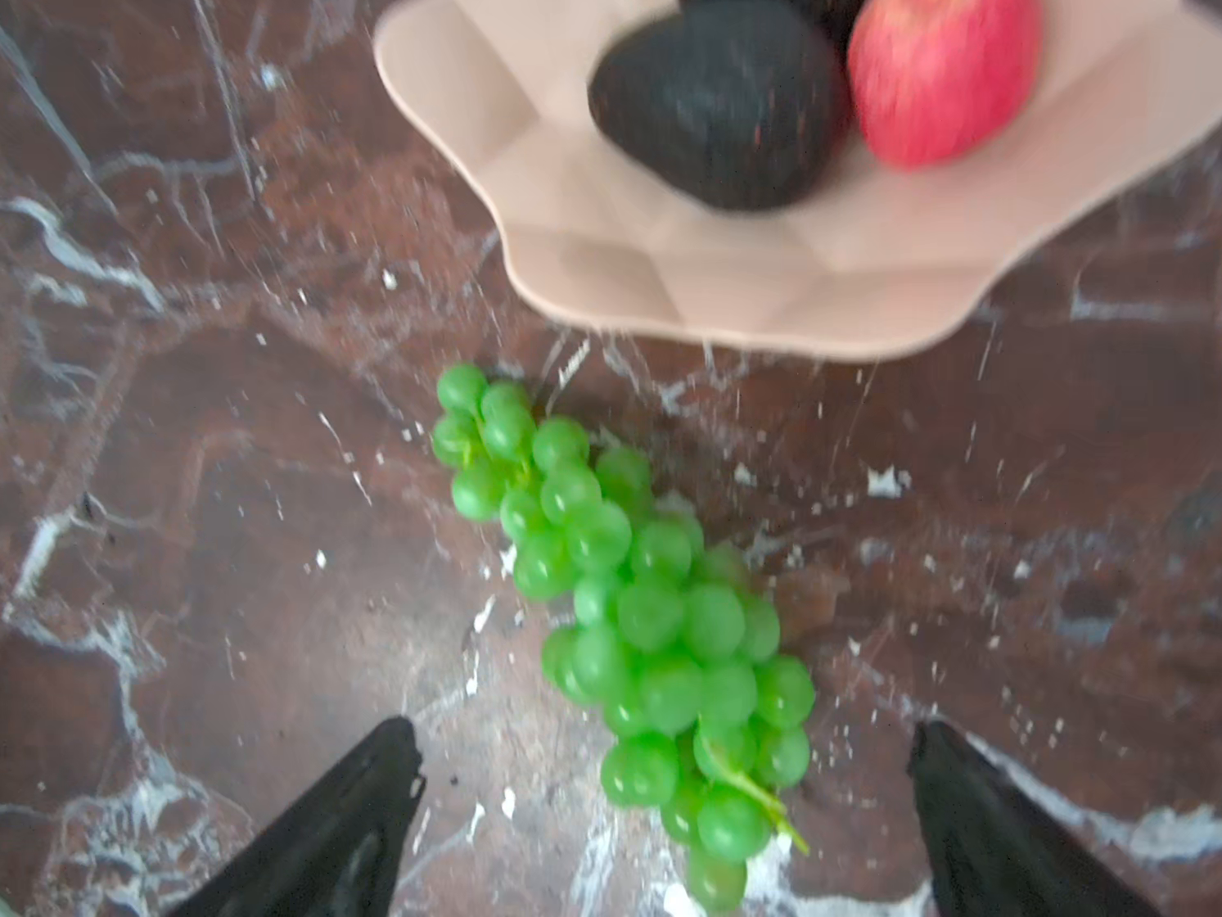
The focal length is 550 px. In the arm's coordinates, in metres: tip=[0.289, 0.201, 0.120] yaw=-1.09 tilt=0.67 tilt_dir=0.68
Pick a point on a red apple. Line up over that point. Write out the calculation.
Red apple: at (946, 38)
Going straight down, the gripper lands at: (693, 676)
Offset right in the picture ≈ 0.075 m
Offset up in the picture ≈ 0.168 m
Picture right, in the arm's axes = (cos(yaw), sin(yaw)) = (cos(-1.09), sin(-1.09)) = (0.462, -0.887)
Picture up, in the arm's axes = (-sin(yaw), cos(yaw)) = (0.887, 0.462)
Move = offset right · picture right + offset up · picture up = 0.075 · (0.462, -0.887) + 0.168 · (0.887, 0.462) = (0.184, 0.011) m
Goal = tip + move = (0.289, 0.201) + (0.184, 0.011) = (0.473, 0.212) m
Length of the move = √(0.184² + 0.011²) = 0.184 m
Lined up already (within 0.02 m)? 0.184 ≥ 0.02, so no
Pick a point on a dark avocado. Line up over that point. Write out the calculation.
Dark avocado: at (716, 92)
Going straight down, the gripper lands at: (693, 676)
Offset right in the picture ≈ 0.008 m
Offset up in the picture ≈ 0.160 m
Picture right, in the arm's axes = (cos(yaw), sin(yaw)) = (cos(-1.09), sin(-1.09)) = (0.462, -0.887)
Picture up, in the arm's axes = (-sin(yaw), cos(yaw)) = (0.887, 0.462)
Move = offset right · picture right + offset up · picture up = 0.008 · (0.462, -0.887) + 0.160 · (0.887, 0.462) = (0.146, 0.067) m
Goal = tip + move = (0.289, 0.201) + (0.146, 0.067) = (0.435, 0.268) m
Length of the move = √(0.146² + 0.067²) = 0.161 m
Lined up already (within 0.02 m)? 0.161 ≥ 0.02, so no
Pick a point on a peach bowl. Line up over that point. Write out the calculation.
Peach bowl: at (848, 277)
Going straight down, the gripper lands at: (693, 676)
Offset right in the picture ≈ 0.049 m
Offset up in the picture ≈ 0.112 m
Picture right, in the arm's axes = (cos(yaw), sin(yaw)) = (cos(-1.09), sin(-1.09)) = (0.462, -0.887)
Picture up, in the arm's axes = (-sin(yaw), cos(yaw)) = (0.887, 0.462)
Move = offset right · picture right + offset up · picture up = 0.049 · (0.462, -0.887) + 0.112 · (0.887, 0.462) = (0.122, 0.008) m
Goal = tip + move = (0.289, 0.201) + (0.122, 0.008) = (0.411, 0.209) m
Length of the move = √(0.122² + 0.008²) = 0.122 m
Lined up already (within 0.02 m)? 0.122 ≥ 0.02, so no
